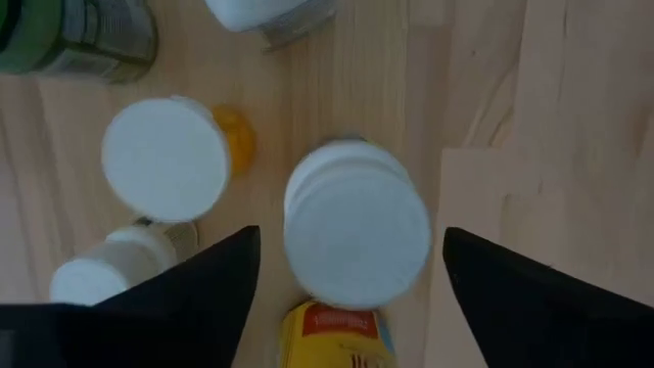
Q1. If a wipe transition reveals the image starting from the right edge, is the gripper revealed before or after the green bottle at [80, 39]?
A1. before

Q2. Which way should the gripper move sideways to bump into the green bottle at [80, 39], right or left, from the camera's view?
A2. left

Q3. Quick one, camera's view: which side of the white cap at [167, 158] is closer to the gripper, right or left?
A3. right

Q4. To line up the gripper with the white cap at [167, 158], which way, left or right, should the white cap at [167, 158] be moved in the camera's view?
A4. right

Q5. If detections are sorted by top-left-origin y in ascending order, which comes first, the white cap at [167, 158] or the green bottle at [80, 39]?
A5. the green bottle

